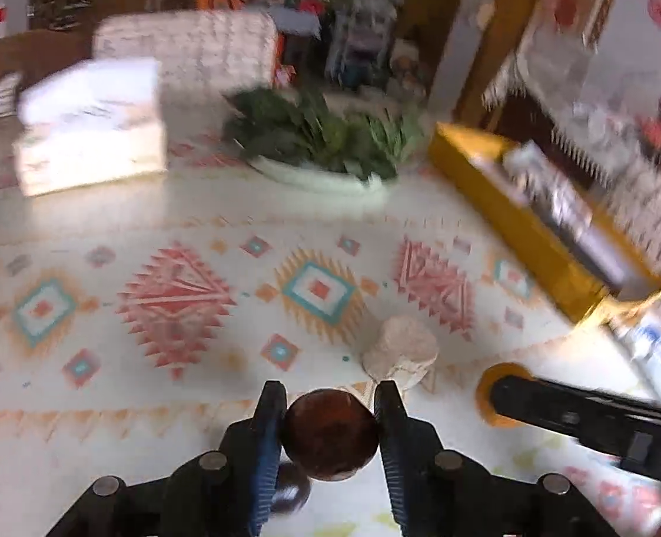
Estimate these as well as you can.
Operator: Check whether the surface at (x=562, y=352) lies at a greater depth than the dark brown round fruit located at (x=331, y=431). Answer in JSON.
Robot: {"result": true}
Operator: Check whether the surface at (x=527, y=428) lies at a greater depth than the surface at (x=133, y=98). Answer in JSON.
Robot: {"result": false}
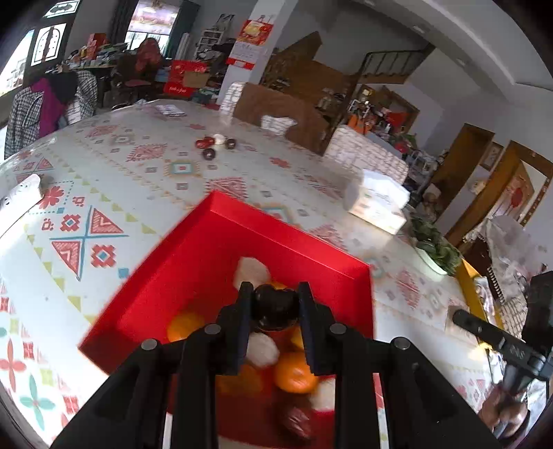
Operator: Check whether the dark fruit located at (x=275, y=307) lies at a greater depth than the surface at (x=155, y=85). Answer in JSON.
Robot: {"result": false}
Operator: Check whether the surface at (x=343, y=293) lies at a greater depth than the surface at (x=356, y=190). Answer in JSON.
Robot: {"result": false}
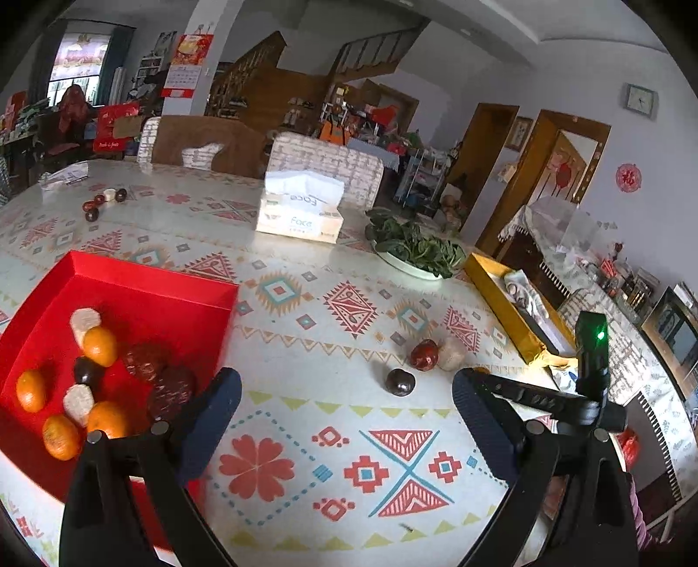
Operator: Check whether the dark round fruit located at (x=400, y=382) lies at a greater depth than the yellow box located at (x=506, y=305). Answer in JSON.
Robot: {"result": false}
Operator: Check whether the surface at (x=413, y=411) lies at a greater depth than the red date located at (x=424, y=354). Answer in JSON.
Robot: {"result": false}
